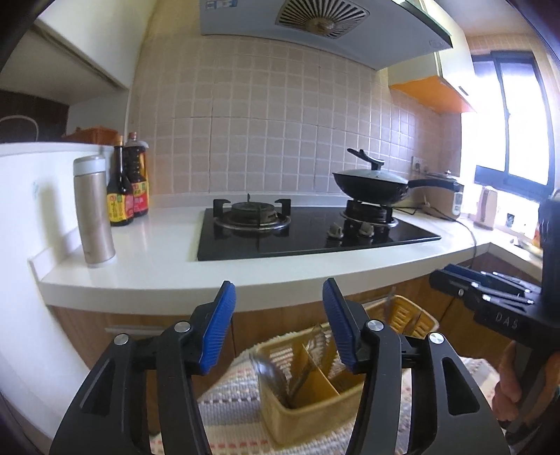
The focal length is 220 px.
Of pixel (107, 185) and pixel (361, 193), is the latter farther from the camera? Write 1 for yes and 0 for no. 1
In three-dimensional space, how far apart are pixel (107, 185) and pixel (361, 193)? about 793 mm
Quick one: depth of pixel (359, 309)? about 92 mm
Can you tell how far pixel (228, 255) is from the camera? about 395 mm
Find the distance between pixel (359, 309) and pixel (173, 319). about 312 mm
